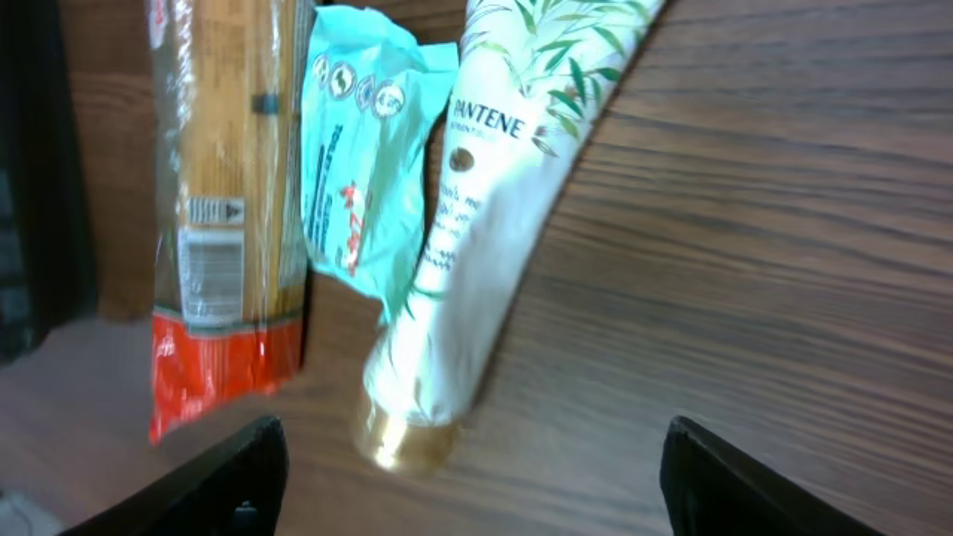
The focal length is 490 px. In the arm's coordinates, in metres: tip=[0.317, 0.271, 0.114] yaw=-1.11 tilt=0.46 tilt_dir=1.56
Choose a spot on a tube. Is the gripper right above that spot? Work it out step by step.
Tube: at (547, 49)
Going straight down, the gripper lands at: (587, 292)
Offset right in the picture ≈ -0.011 m
Offset up in the picture ≈ 0.088 m
Picture right, in the arm's axes = (cos(yaw), sin(yaw)) = (cos(-1.11), sin(-1.11)) = (0.445, -0.896)
Picture up, in the arm's axes = (-sin(yaw), cos(yaw)) = (0.896, 0.445)
Move = offset right · picture right + offset up · picture up = -0.011 · (0.445, -0.896) + 0.088 · (0.896, 0.445) = (0.074, 0.049) m
New position = tip + move = (0.317, 0.271) + (0.074, 0.049) = (0.391, 0.320) m
Length of the move = √(0.074² + 0.049²) = 0.089 m
Lined up (within 0.02 m)? 0.089 ≥ 0.02, so no
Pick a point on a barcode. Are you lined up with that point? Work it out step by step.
Barcode: at (210, 247)
Going straight down, the gripper lands at: (587, 292)
Offset right in the picture ≈ -0.154 m
Offset up in the picture ≈ 0.015 m
Picture right, in the arm's axes = (cos(yaw), sin(yaw)) = (cos(-1.11), sin(-1.11)) = (0.445, -0.896)
Picture up, in the arm's axes = (-sin(yaw), cos(yaw)) = (0.896, 0.445)
Move = offset right · picture right + offset up · picture up = -0.154 · (0.445, -0.896) + 0.015 · (0.896, 0.445) = (-0.055, 0.145) m
New position = tip + move = (0.317, 0.271) + (-0.055, 0.145) = (0.262, 0.416) m
Length of the move = √((-0.055)² + 0.145²) = 0.155 m
Lined up (within 0.02 m)? 0.155 ≥ 0.02, so no
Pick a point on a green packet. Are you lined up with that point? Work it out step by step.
Green packet: at (378, 79)
Going straight down, the gripper lands at: (587, 292)
Offset right in the picture ≈ -0.075 m
Offset up in the picture ≈ 0.082 m
Picture right, in the arm's axes = (cos(yaw), sin(yaw)) = (cos(-1.11), sin(-1.11)) = (0.445, -0.896)
Picture up, in the arm's axes = (-sin(yaw), cos(yaw)) = (0.896, 0.445)
Move = offset right · picture right + offset up · picture up = -0.075 · (0.445, -0.896) + 0.082 · (0.896, 0.445) = (0.040, 0.104) m
New position = tip + move = (0.317, 0.271) + (0.040, 0.104) = (0.357, 0.375) m
Length of the move = √(0.040² + 0.104²) = 0.111 m
Lined up (within 0.02 m)? 0.111 ≥ 0.02, so no
